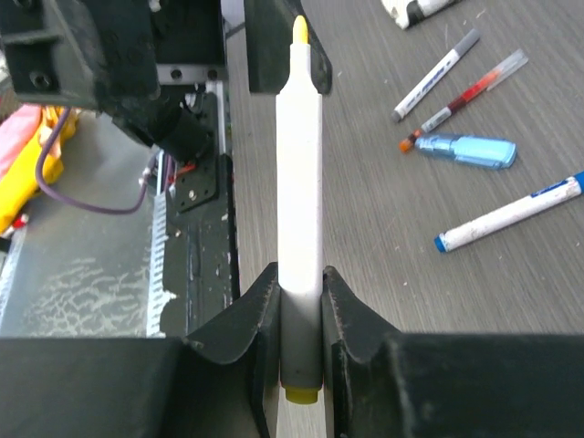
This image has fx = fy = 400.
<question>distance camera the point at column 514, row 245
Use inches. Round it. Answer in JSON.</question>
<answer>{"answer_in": 12}</answer>
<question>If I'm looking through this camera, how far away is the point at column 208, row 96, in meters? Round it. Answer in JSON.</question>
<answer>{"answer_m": 0.60}</answer>
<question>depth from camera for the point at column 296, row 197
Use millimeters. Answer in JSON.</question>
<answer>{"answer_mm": 110}</answer>
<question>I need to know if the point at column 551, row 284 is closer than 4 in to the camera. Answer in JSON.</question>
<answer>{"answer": false}</answer>
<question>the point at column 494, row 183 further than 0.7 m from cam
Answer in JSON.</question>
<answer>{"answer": false}</answer>
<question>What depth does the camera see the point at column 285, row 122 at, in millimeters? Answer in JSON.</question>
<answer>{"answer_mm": 107}</answer>
